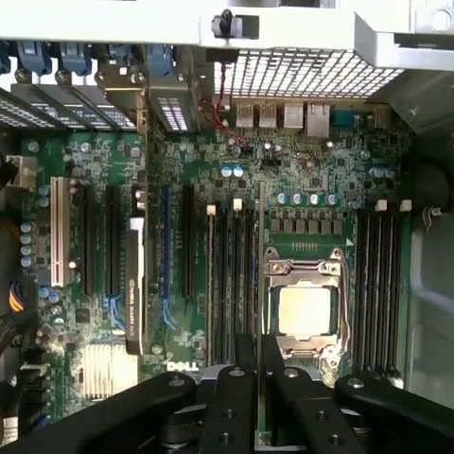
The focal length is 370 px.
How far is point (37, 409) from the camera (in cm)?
29.9
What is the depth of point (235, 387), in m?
0.100
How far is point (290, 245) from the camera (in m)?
0.309
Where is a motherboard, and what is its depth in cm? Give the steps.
Location: (167, 245)
Opposite edges: (24, 279), (355, 254)
Size in pixels = √((355 - 24)² + (279 - 254)²) = 332 px
Actual size ≈ 27.2 cm
Depth = focal length · actual size / size in pixels = 370 · 27.2 / 332 = 30.3 cm
